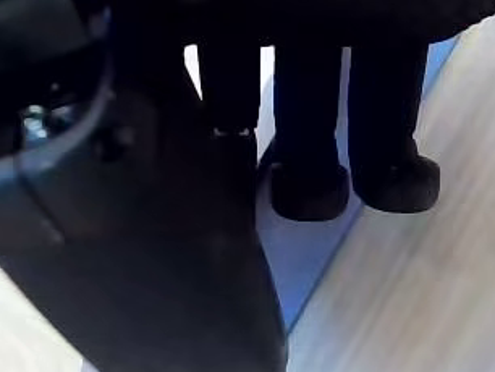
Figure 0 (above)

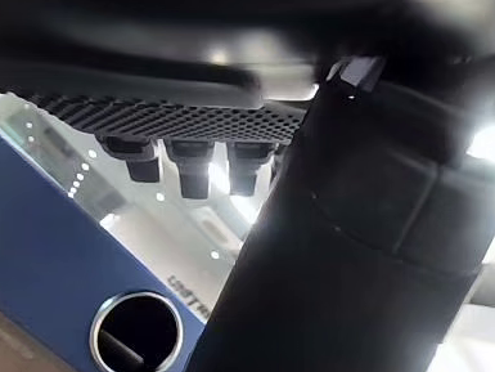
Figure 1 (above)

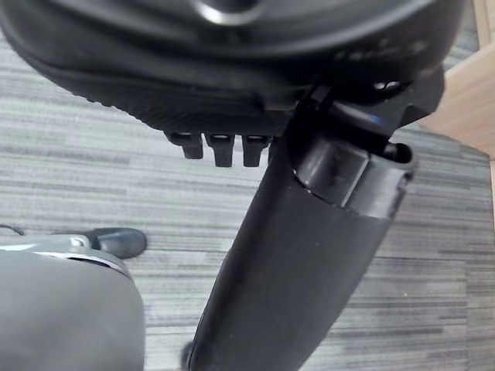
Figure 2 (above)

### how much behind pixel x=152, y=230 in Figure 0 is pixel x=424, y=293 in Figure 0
around 7.1 cm

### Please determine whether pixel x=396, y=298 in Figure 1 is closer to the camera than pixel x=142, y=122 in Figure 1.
yep

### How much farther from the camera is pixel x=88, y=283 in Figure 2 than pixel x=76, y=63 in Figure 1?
8.8 cm

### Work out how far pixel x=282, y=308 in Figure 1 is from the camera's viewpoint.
around 4.7 cm

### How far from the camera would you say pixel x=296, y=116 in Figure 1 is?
around 8.1 cm

